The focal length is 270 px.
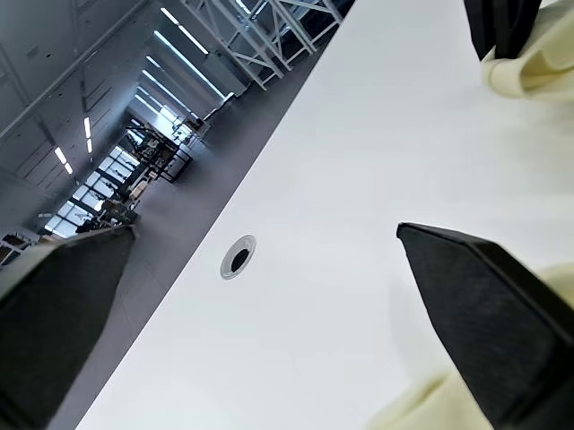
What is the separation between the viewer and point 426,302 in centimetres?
8.3

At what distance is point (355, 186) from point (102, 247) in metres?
0.230

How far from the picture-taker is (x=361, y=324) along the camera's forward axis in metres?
0.171

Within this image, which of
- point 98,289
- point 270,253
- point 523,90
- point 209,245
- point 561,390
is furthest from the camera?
point 209,245

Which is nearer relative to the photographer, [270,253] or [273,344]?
[273,344]

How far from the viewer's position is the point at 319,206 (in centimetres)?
29.7

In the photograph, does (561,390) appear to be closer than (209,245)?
Yes

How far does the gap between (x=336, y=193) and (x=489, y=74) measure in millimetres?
160

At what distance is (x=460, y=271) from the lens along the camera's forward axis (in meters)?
0.066

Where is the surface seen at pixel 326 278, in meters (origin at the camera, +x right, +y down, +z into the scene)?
(0.033, 0.041, 0.219)

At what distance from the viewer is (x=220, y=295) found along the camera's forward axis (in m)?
0.340

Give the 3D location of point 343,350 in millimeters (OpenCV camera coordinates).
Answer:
(36, 77, 169)

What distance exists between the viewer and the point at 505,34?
13.6 cm

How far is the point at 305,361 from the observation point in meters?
0.185

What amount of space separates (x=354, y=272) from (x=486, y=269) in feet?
0.477

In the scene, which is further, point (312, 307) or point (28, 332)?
point (312, 307)

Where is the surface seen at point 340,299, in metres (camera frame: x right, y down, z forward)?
(0.039, 0.052, 0.195)

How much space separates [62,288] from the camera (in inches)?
2.47

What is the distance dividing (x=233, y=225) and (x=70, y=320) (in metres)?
0.393

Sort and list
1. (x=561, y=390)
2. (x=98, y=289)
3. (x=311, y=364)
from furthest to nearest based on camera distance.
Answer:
(x=311, y=364)
(x=98, y=289)
(x=561, y=390)

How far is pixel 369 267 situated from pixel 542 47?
0.143 meters

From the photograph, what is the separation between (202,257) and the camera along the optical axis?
18.49 inches

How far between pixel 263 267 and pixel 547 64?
0.262 m
